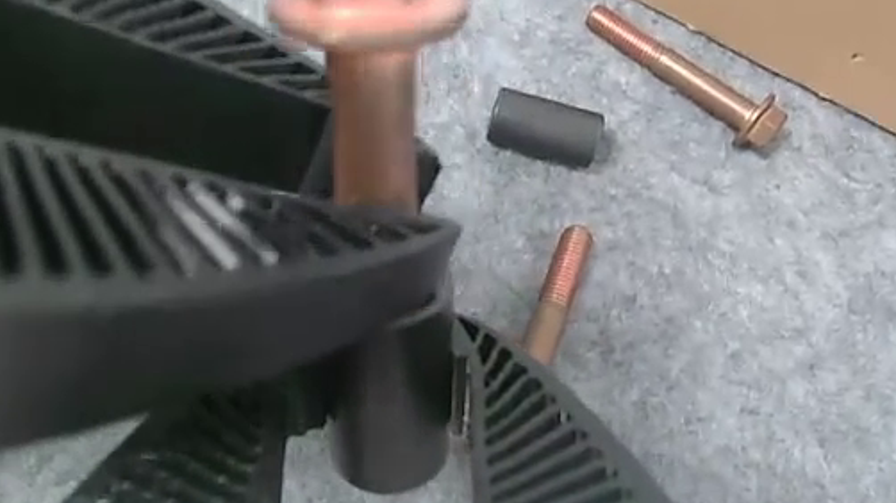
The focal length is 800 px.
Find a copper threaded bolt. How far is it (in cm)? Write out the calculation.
Pixel: (755, 122)
Edges: (609, 43), (778, 132)
Size in the image = sqrt((778 - 609)^2 + (132 - 43)^2) = 191 px
Physical size ≈ 6.4 cm
Depth = focal length * physical size / size in the image = 800 * 6.4 / 191 = 26.8 cm
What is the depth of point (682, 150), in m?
0.268
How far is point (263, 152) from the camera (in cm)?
10.3
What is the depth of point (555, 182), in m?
0.257
